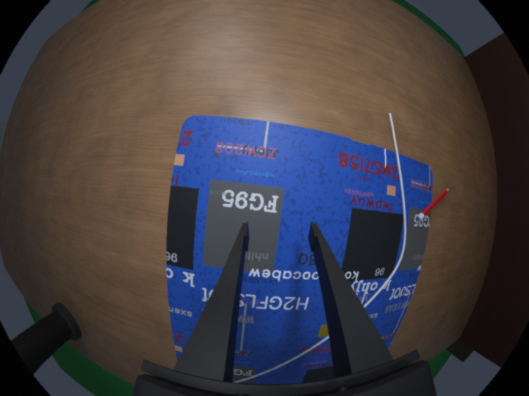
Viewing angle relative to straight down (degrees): 4°
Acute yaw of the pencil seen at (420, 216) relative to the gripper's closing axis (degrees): 25°
